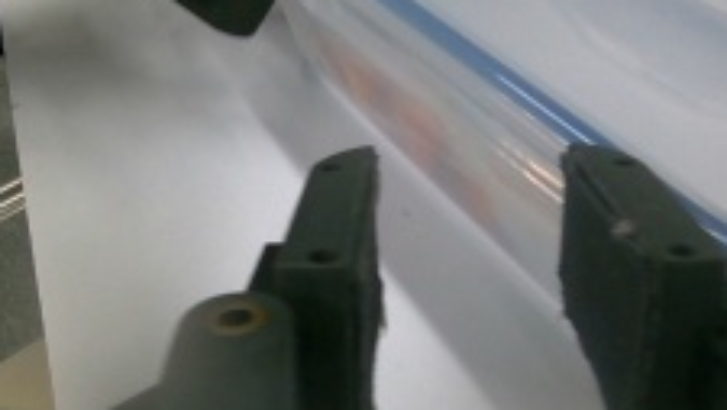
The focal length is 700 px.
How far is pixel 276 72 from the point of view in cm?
25.1

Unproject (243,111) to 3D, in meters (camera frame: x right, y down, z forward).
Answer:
(-0.040, -0.032, 0.243)

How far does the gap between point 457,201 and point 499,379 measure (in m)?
0.050

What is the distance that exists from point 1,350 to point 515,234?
98.8 cm

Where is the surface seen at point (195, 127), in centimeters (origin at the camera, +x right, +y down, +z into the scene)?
(-5.7, -2.7, 24.4)

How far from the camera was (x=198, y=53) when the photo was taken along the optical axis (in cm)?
27.0

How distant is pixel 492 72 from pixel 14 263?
107.8cm

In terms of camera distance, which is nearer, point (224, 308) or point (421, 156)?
point (224, 308)

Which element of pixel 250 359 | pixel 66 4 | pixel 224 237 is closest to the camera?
pixel 250 359

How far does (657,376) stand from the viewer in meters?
0.076

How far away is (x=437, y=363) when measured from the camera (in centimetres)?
16.6

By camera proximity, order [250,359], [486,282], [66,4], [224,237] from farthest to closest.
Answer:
[66,4]
[224,237]
[486,282]
[250,359]

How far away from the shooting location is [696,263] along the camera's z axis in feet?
0.229

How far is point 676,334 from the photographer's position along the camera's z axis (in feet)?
0.240

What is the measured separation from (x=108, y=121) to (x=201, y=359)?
21.1cm

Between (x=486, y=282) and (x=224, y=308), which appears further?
(x=486, y=282)

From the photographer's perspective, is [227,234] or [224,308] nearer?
[224,308]

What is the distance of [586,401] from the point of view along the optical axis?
0.494ft

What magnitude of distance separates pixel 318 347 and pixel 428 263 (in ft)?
0.358

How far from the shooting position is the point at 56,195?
23.9cm

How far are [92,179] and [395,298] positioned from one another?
0.120m

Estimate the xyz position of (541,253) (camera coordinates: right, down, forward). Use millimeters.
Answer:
(41, 11, 159)

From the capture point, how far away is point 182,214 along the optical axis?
0.718 ft
